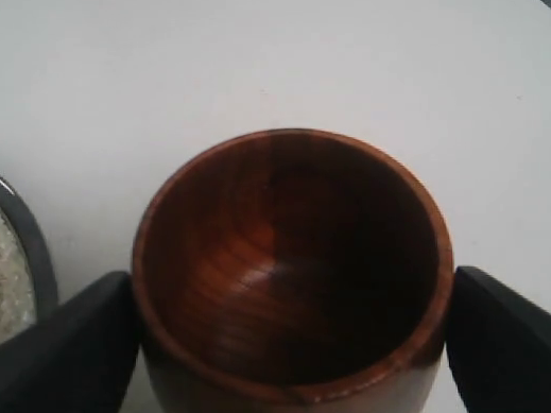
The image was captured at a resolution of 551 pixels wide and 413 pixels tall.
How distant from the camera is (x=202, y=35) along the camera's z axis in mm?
315

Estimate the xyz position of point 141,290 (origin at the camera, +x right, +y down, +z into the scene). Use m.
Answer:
(-0.026, 0.016, 0.103)

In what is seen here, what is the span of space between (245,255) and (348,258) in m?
0.03

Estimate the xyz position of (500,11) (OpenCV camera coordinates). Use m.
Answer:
(0.144, -0.125, 0.332)

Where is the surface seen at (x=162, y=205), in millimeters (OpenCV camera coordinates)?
(-25, 0, 118)

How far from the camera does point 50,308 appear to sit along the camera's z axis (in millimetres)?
180

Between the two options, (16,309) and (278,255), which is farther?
(16,309)

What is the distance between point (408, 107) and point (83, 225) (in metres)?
0.18

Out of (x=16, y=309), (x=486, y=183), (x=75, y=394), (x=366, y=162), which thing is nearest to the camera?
(x=75, y=394)

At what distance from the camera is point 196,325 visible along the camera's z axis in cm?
13.3

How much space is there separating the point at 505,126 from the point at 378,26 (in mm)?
102

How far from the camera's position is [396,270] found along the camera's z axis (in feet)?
0.44

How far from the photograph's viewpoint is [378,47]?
31.1 centimetres

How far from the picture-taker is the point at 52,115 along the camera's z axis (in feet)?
0.91

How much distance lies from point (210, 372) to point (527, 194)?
0.723 feet

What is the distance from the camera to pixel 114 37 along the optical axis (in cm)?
31.3

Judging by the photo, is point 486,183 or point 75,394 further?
point 486,183

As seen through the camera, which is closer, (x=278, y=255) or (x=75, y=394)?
(x=75, y=394)

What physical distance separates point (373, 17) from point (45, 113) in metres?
0.20

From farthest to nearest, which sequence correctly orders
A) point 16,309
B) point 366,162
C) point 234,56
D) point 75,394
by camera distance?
point 234,56, point 16,309, point 366,162, point 75,394

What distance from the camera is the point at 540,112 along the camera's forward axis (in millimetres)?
281

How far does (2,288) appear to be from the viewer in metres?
0.19

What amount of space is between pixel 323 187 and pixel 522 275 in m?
0.13
